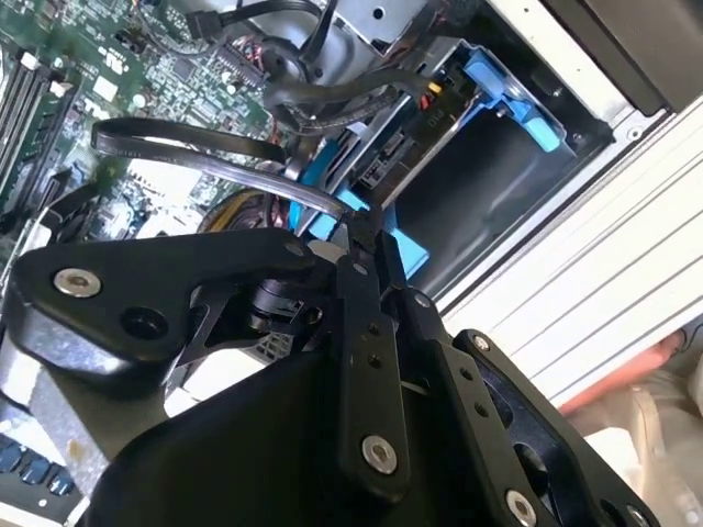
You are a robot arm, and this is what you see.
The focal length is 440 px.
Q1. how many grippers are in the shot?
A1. Just one

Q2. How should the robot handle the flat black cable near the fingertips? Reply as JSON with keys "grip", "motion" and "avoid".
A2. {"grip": "hold the connector body, not the cable itself", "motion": "move slowly and keep the connector straight when plugging or unplugging", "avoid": "sharp bends, yanking, or snagging nearby wires"}

Q3. How far from the camera would you say the blue carrier seen at column 516, row 103 is? Use metres. Tell me briefly.
A3. That's 0.185 metres.

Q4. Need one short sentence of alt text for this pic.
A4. A black robotic gripper reaches into an open computer case with a green circuit board and cables.

